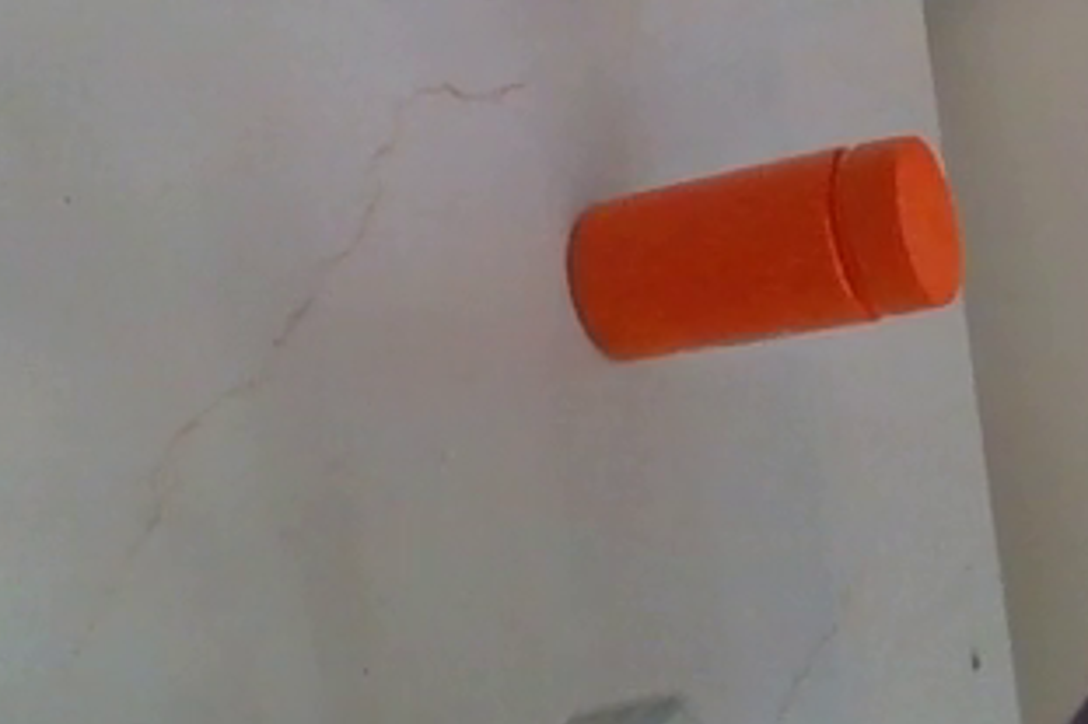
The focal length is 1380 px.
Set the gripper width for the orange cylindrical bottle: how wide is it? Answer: Around 0.049 m
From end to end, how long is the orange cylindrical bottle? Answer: Around 0.118 m
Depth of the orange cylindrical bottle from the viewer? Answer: Around 0.395 m
